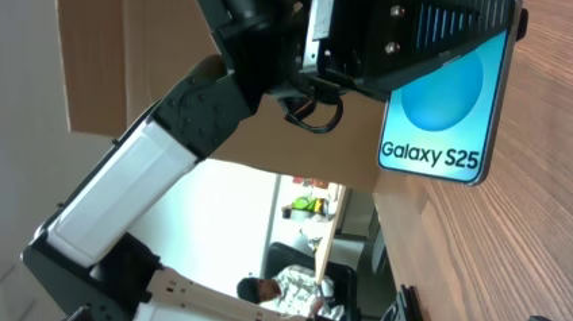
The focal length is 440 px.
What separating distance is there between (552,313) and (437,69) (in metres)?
0.224

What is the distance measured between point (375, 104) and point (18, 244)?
2846mm

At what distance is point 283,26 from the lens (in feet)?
1.046

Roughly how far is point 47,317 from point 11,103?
156.1cm

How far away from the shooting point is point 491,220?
44.1 centimetres

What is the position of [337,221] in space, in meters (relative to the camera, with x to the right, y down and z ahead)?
(0.262, 0.314, 2.215)

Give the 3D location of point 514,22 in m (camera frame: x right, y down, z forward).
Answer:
(0.111, -0.067, 0.208)

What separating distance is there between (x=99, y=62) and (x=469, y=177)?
946mm

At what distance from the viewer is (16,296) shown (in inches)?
119.52

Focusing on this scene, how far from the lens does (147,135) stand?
365 millimetres

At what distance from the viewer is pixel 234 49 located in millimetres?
338

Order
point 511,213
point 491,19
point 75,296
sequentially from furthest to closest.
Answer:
1. point 75,296
2. point 511,213
3. point 491,19

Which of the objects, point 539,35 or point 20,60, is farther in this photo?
point 20,60

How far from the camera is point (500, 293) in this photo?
0.399m

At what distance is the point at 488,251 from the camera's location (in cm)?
43.6

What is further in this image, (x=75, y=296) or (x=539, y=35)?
(x=75, y=296)

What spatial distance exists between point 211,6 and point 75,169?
103.06 inches

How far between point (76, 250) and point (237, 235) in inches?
95.60

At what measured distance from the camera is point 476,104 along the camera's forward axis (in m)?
0.218

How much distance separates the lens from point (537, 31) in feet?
1.363

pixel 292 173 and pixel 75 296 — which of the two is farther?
pixel 292 173

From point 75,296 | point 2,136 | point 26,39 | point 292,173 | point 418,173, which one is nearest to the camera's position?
point 418,173

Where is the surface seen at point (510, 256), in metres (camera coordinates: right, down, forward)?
(0.209, 0.090, 0.394)
